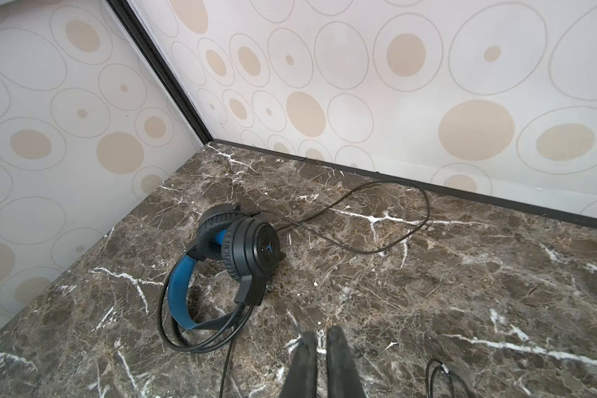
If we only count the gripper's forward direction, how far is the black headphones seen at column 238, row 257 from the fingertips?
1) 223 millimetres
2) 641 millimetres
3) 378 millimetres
1)
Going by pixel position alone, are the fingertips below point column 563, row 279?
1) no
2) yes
2)
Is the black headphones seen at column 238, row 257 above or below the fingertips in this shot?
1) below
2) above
2)
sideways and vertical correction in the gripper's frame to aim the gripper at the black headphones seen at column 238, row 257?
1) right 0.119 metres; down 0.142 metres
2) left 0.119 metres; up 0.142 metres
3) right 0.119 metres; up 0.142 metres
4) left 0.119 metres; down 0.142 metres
4)
